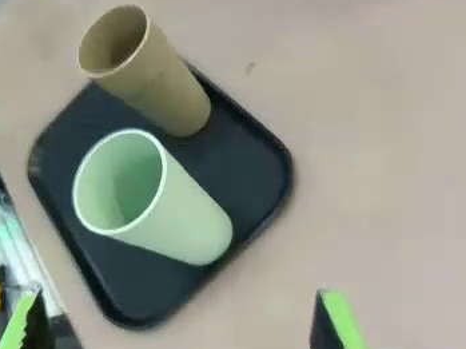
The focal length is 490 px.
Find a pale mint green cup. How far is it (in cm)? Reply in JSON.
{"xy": [135, 197], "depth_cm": 44.6}
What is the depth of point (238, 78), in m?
0.56
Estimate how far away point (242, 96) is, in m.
0.55
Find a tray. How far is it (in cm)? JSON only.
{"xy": [237, 159], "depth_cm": 51.7}
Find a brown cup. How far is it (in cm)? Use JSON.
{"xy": [156, 92], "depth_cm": 47.5}
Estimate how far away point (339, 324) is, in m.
0.11
